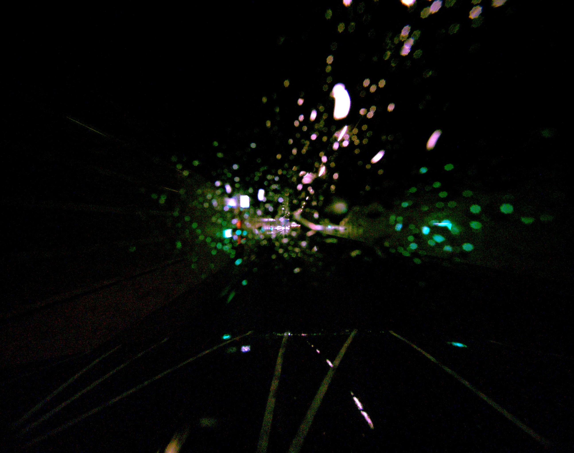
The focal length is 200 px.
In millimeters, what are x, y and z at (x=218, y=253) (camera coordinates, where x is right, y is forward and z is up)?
(-2467, 7107, -860)

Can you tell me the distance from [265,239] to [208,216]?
16578mm

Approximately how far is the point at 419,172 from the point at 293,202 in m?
20.5

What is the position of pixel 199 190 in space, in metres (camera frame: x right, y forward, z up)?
(-2.51, 5.73, 1.08)

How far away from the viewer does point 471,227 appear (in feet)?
22.7

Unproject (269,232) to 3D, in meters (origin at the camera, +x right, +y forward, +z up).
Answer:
(-2.58, 28.15, -0.58)

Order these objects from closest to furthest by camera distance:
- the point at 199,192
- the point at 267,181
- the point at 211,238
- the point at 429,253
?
the point at 199,192 → the point at 211,238 → the point at 429,253 → the point at 267,181

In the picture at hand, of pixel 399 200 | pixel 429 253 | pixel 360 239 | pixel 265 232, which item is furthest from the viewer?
pixel 265 232

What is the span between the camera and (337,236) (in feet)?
84.1

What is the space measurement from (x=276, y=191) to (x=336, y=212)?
11.6m

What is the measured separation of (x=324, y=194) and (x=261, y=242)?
883cm

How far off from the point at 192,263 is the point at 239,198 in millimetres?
5665

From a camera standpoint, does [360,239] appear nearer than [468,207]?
No

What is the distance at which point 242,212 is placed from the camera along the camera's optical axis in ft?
36.3

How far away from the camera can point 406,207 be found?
35.4ft

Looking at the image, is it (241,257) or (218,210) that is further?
(241,257)

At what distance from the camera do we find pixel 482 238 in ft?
21.3

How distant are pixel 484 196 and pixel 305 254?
7835 mm

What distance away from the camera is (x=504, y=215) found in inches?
228

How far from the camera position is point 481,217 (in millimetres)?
6494

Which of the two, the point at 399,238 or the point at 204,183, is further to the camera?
the point at 399,238

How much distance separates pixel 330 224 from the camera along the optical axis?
33.3 m

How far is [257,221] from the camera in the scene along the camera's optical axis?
16749 mm
